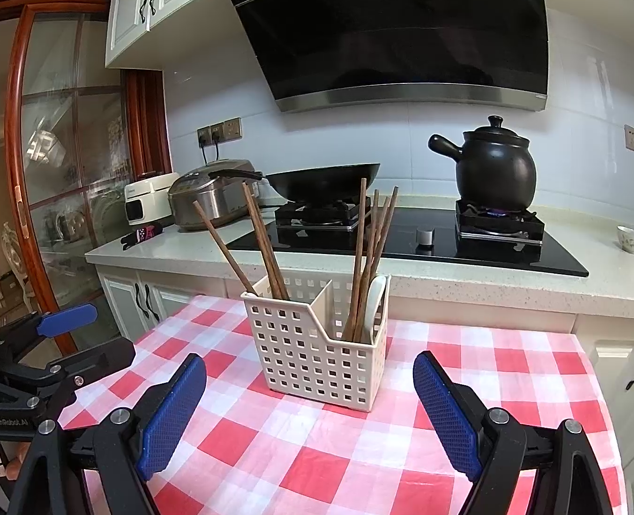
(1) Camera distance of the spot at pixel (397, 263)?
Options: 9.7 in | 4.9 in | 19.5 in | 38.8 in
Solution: 19.5 in
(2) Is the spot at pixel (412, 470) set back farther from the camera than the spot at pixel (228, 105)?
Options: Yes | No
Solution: No
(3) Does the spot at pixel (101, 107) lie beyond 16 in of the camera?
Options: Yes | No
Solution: Yes
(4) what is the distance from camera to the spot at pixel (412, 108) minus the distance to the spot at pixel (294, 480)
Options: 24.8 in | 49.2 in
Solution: 24.8 in
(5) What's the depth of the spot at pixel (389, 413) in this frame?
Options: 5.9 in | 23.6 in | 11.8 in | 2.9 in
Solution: 11.8 in
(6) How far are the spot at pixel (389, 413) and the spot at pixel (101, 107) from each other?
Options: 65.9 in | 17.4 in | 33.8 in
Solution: 65.9 in
